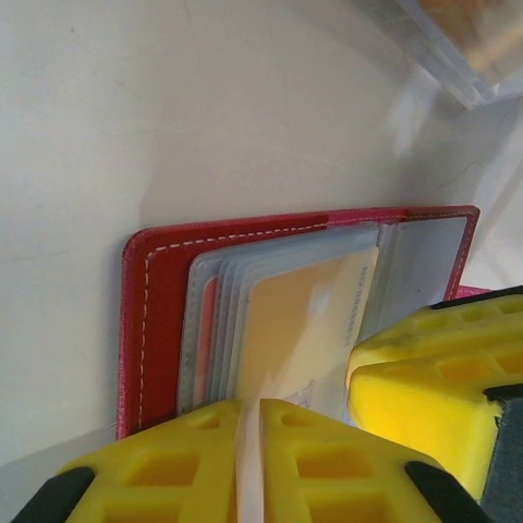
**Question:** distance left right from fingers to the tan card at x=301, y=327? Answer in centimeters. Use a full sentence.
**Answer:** The lateral shift required before the jaws line up with the tan card at x=301, y=327 is 1.3 cm right.

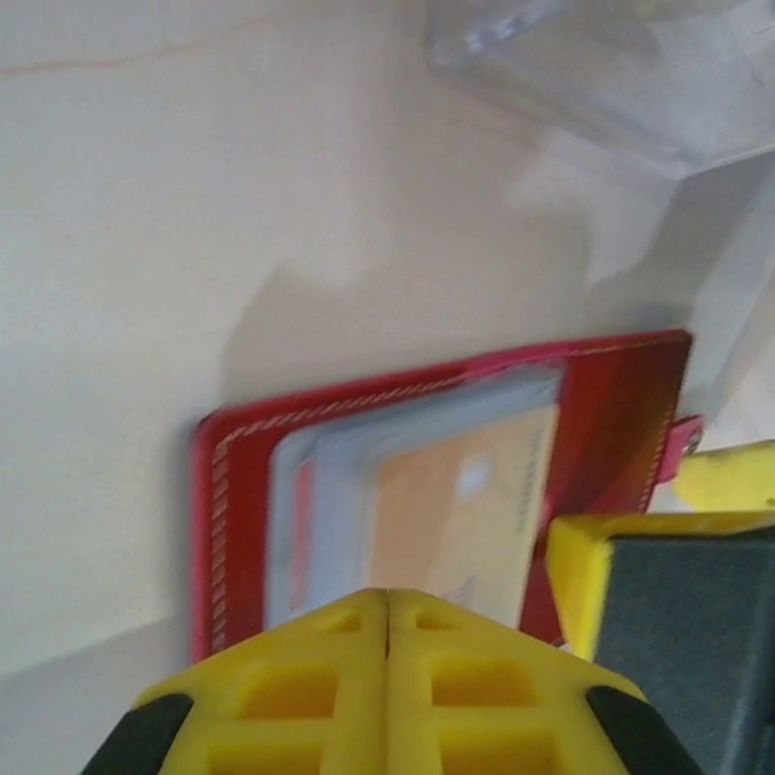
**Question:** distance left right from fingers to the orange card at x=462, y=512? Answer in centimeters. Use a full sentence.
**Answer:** The lateral shift required before the jaws line up with the orange card at x=462, y=512 is 1.6 cm right.

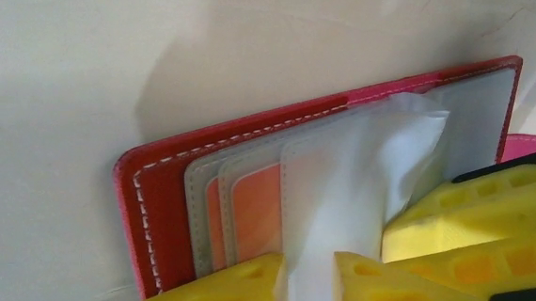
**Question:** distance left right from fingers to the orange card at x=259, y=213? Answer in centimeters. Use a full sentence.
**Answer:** The lateral shift required before the jaws line up with the orange card at x=259, y=213 is 1.1 cm left.

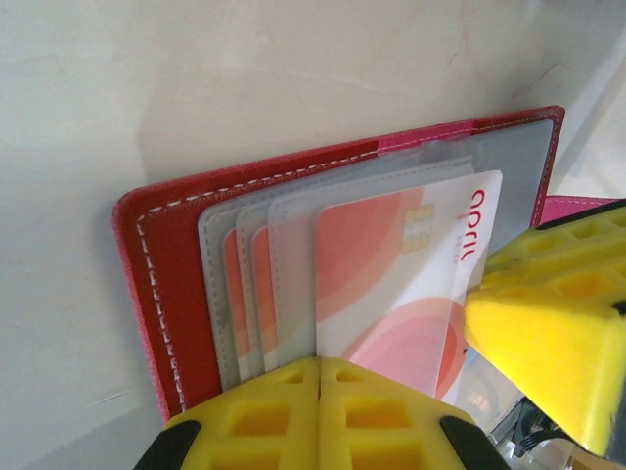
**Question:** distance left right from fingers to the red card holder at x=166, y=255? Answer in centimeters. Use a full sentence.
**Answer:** The lateral shift required before the jaws line up with the red card holder at x=166, y=255 is 2.5 cm left.

